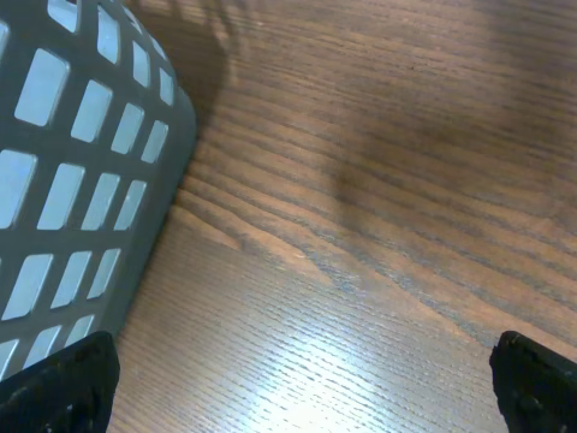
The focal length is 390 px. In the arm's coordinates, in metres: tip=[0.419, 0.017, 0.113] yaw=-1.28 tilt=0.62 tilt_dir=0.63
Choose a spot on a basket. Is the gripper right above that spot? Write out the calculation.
Basket: pixel (22, 181)
Going straight down, the gripper lands at: (347, 307)
Error right in the picture ≈ -0.087 m
Error up in the picture ≈ 0.046 m
Picture right, in the arm's axes = (cos(yaw), sin(yaw)) = (cos(-1.28), sin(-1.28)) = (0.287, -0.958)
Picture up, in the arm's axes = (-sin(yaw), cos(yaw)) = (0.958, 0.287)
Move = error right × picture right + error up × picture up = -0.087 × (0.287, -0.958) + 0.046 × (0.958, 0.287) = (0.019, 0.097) m
New position = tip + move = (0.419, 0.017) + (0.019, 0.097) = (0.438, 0.114) m
Length of the move = √(0.019² + 0.097²) = 0.099 m
Lined up (within 0.02 m)? 0.099 ≥ 0.02, so no
